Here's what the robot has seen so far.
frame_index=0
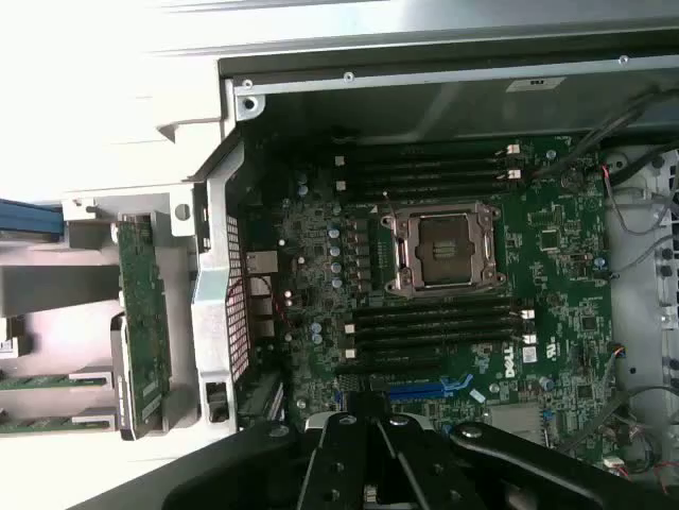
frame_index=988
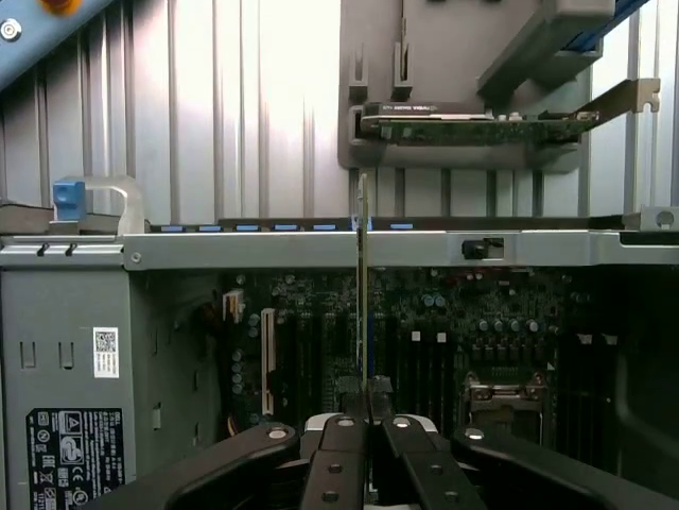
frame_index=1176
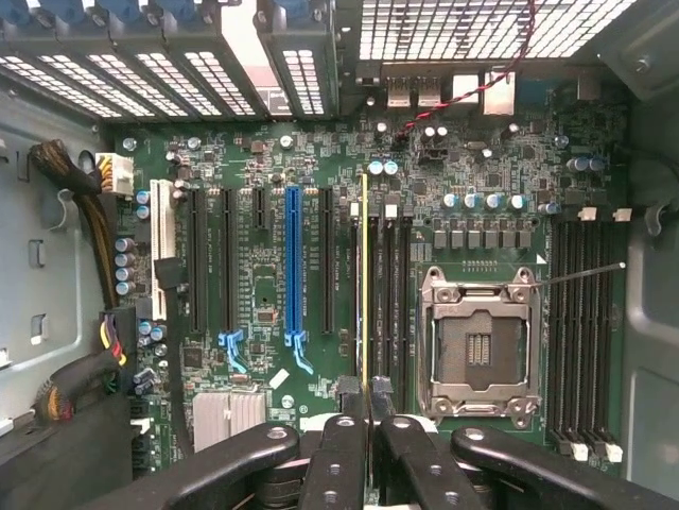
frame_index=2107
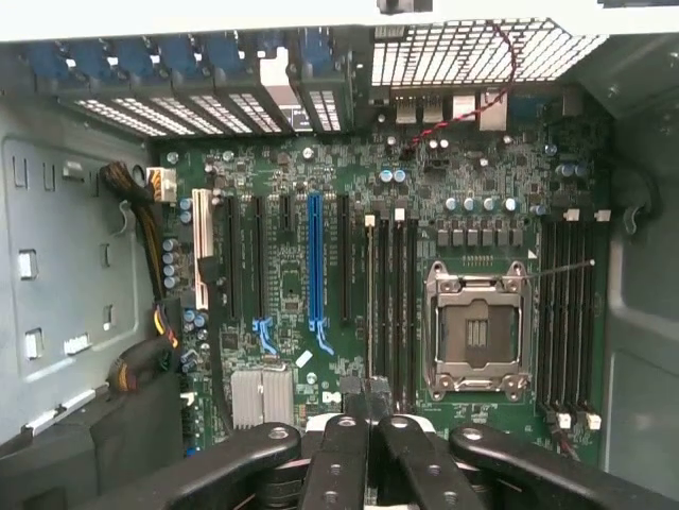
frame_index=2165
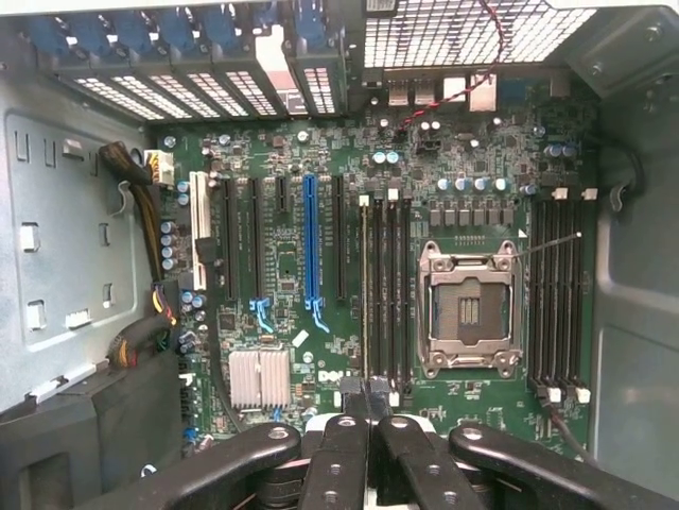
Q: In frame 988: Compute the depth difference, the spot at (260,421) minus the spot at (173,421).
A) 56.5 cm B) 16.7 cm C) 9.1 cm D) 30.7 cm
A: C
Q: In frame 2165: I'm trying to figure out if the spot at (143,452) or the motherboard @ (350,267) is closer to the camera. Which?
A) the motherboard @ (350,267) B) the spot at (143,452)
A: B
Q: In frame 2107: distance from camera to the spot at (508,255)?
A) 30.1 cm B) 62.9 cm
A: A
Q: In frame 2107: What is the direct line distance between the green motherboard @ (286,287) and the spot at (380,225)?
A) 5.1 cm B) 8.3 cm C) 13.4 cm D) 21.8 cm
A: B
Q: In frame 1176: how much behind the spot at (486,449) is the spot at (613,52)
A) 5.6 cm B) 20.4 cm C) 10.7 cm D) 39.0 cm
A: C
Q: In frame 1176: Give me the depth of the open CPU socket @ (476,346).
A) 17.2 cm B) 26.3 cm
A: B
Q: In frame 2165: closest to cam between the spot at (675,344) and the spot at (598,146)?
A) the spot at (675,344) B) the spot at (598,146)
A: A
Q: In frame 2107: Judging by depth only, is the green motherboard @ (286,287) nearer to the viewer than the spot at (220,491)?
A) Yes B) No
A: B
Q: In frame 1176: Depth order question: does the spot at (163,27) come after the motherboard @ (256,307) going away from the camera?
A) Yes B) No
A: B
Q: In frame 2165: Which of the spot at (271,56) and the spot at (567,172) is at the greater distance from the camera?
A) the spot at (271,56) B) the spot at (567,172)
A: B
